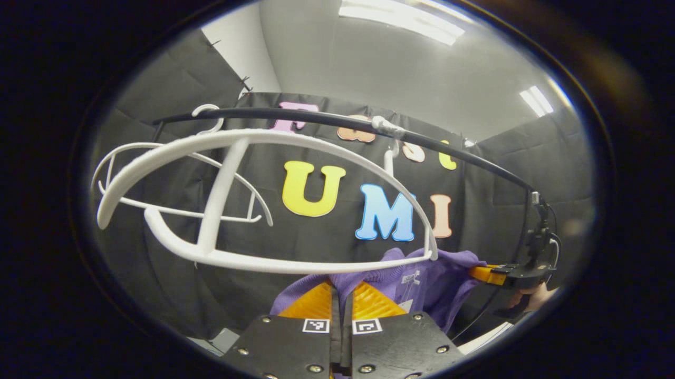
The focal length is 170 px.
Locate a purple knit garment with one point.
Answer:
(422, 273)

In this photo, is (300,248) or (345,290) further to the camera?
(300,248)

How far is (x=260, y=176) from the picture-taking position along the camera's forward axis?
32.28 inches

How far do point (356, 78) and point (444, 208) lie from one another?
2.337 metres

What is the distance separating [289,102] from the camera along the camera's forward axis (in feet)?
3.263

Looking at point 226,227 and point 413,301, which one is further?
point 226,227

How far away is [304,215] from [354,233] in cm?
27.1

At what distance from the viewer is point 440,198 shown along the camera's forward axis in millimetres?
932

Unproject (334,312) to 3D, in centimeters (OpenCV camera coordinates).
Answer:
(-0.2, 8.1, 7.6)

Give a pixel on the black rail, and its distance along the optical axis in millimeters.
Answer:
[316,115], 187 millimeters

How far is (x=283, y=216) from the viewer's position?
2.579 ft

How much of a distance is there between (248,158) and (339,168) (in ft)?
1.706

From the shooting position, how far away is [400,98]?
7.247 feet

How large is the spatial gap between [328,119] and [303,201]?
26.76 inches

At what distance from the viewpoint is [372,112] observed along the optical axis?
3.492 ft

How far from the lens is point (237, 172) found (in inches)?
31.54

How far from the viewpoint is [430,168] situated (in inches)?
39.02

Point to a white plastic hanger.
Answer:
(221, 179)

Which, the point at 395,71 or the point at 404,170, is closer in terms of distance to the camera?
the point at 404,170

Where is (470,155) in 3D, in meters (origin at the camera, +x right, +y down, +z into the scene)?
(0.214, -0.067, 0.202)
